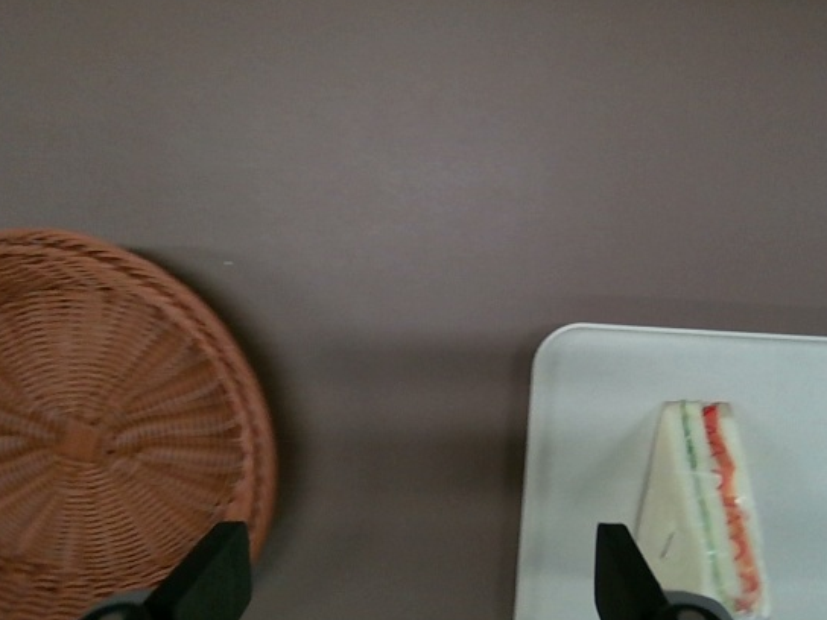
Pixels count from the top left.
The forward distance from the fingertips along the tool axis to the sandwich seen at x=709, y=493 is 20.8 cm.
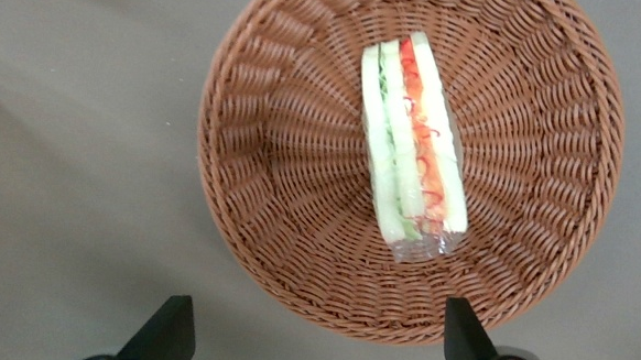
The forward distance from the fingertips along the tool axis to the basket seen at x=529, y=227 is 16.6 cm.
